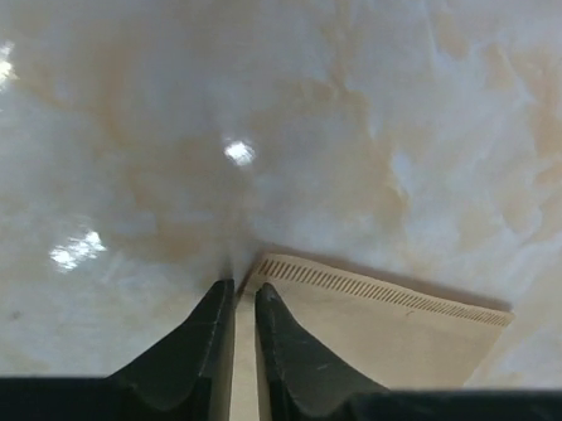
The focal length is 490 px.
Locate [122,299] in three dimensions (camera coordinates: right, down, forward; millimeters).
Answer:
(-46, 26, 138)

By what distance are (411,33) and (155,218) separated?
0.252 feet

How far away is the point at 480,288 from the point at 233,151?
112 mm

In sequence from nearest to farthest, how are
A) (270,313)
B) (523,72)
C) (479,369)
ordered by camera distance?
(270,313) → (523,72) → (479,369)

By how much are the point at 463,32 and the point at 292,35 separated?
43 millimetres

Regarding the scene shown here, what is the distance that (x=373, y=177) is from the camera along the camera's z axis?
140 millimetres

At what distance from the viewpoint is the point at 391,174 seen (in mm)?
141

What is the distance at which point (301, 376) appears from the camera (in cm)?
7.8

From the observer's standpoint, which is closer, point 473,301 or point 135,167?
point 135,167

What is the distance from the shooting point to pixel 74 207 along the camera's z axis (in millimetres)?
117

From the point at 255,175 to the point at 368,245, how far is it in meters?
0.05

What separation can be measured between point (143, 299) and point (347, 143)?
0.237 feet

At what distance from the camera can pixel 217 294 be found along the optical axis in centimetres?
12.8

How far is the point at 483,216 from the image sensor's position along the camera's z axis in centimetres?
16.2

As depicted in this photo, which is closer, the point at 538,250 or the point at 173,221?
the point at 173,221

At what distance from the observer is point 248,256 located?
0.14 m

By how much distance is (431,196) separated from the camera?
15.1 cm

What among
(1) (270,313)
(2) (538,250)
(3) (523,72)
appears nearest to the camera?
(1) (270,313)

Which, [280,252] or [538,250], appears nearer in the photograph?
[280,252]

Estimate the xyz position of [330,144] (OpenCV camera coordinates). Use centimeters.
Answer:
(1.3, -1.7, 13.0)

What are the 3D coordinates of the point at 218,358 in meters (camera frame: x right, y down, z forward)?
(-0.012, 0.028, 0.092)

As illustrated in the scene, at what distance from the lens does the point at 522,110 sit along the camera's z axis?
0.14 meters
